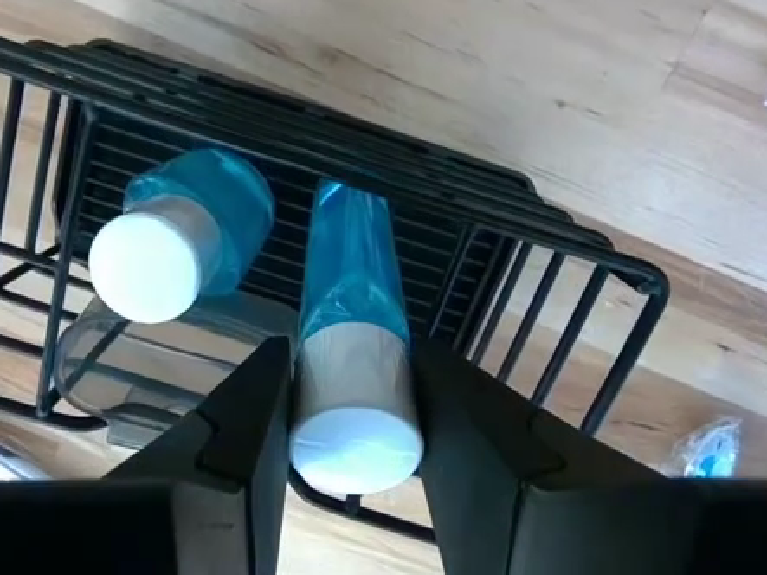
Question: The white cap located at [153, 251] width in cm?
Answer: around 2.3cm

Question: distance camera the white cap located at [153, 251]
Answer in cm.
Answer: around 11.1cm

